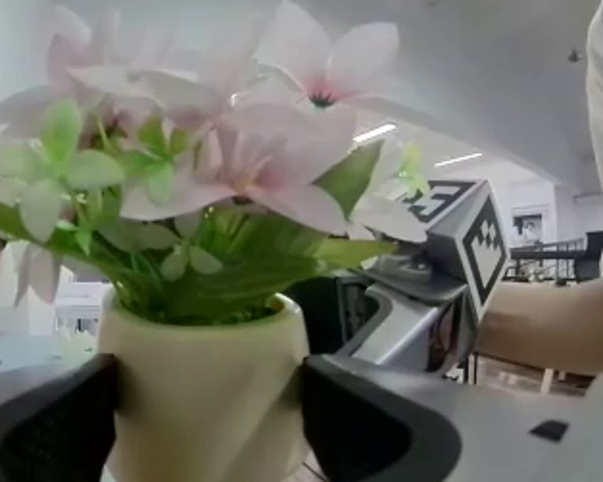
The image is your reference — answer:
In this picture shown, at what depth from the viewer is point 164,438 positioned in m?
0.09

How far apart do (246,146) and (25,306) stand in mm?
1199

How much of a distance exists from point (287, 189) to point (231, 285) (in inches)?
1.47

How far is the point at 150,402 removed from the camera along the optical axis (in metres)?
0.09

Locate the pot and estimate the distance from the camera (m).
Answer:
(204, 396), 0.091 m

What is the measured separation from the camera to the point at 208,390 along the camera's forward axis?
9.1 centimetres

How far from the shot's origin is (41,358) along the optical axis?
597mm

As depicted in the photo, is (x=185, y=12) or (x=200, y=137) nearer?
(x=200, y=137)

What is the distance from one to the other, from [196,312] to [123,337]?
0.03 metres

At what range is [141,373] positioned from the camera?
87 millimetres

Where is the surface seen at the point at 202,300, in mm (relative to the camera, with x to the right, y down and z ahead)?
(-33, 21, 95)

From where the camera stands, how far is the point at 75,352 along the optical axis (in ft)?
2.03

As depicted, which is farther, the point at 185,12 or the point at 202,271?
the point at 185,12

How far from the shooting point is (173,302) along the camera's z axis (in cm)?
9.3

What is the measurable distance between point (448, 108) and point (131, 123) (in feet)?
9.71

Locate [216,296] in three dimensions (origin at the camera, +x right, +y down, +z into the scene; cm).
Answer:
(-2.8, 2.0, 9.6)

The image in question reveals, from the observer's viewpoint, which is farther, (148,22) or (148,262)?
(148,22)

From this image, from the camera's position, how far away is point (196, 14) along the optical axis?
1.19 m
